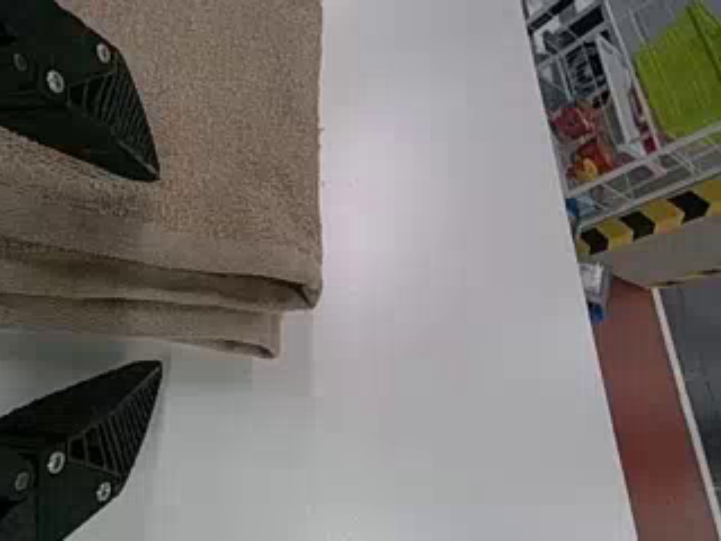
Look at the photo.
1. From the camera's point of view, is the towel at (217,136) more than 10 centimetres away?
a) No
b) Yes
b) Yes
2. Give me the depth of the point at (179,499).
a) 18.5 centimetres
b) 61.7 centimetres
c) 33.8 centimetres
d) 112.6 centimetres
a) 18.5 centimetres
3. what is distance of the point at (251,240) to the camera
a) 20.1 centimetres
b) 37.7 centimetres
a) 20.1 centimetres
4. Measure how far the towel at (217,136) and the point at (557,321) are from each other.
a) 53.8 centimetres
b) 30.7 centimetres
b) 30.7 centimetres
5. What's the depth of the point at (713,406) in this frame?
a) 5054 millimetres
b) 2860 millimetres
b) 2860 millimetres
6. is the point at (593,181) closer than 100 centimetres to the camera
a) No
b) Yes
a) No
